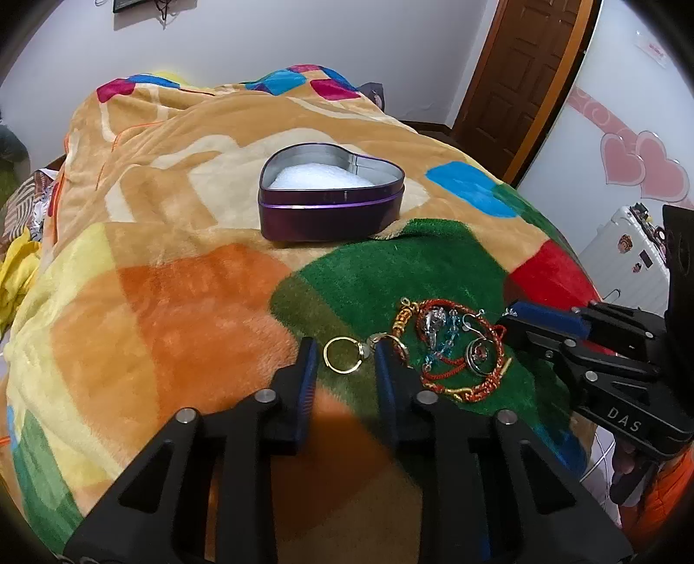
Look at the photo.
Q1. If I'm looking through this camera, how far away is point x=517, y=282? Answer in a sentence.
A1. The distance between the lens and point x=517, y=282 is 0.164 m.

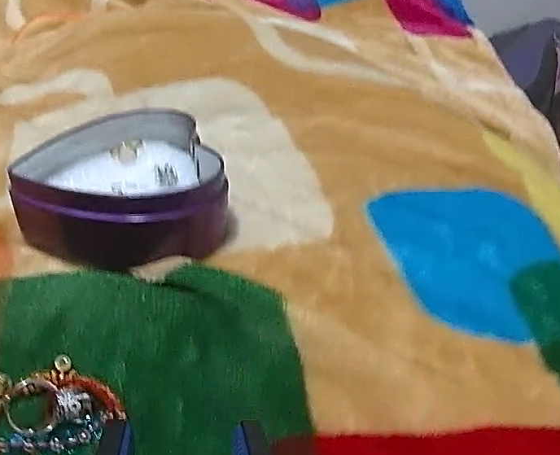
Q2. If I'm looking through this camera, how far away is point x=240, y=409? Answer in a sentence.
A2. The distance between the lens and point x=240, y=409 is 0.156 m.

